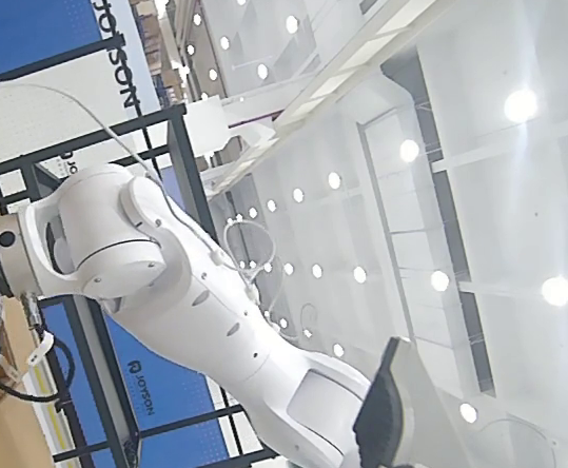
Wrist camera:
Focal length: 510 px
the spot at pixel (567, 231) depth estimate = 370cm
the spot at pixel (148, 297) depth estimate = 42cm
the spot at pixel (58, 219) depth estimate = 40cm
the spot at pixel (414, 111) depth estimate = 475cm
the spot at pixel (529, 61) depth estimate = 367cm
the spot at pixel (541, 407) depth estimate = 422cm
